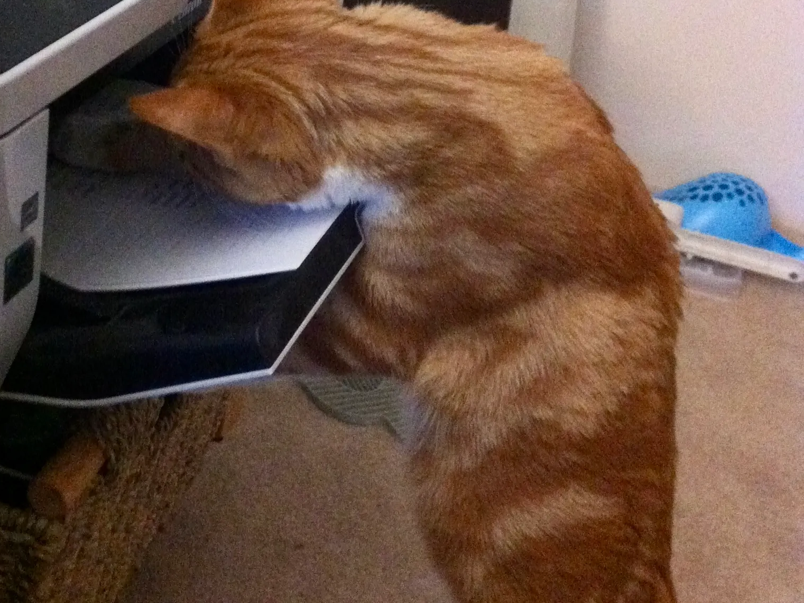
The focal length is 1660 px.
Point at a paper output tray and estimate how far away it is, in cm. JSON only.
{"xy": [174, 332], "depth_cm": 94.9}
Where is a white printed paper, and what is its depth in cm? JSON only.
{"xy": [164, 233], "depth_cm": 102.6}
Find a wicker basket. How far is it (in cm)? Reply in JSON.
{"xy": [37, 574], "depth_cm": 109.4}
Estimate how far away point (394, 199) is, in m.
1.088
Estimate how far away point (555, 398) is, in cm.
112.0
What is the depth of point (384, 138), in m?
1.070
